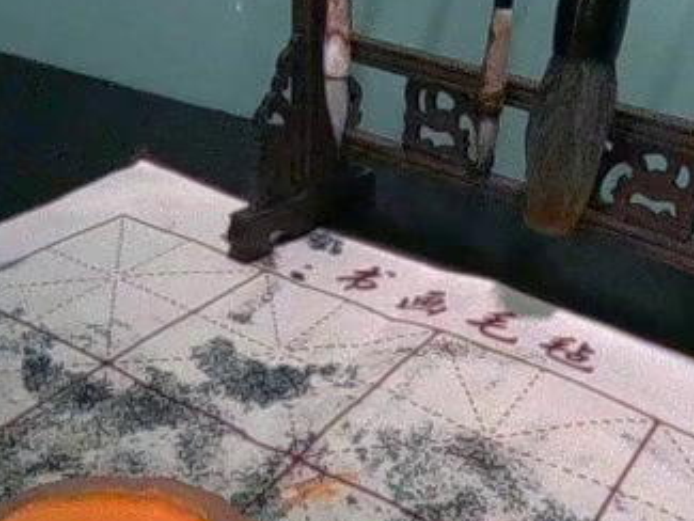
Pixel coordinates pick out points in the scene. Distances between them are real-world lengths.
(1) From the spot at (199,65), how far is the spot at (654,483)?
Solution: 44.6 centimetres.
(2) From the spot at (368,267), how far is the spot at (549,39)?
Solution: 16.3 centimetres.
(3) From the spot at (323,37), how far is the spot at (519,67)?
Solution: 13.0 centimetres.
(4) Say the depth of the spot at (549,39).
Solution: 45.6 centimetres.
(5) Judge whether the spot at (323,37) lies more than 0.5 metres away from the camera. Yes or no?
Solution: No.
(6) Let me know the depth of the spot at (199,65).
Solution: 61.3 centimetres.
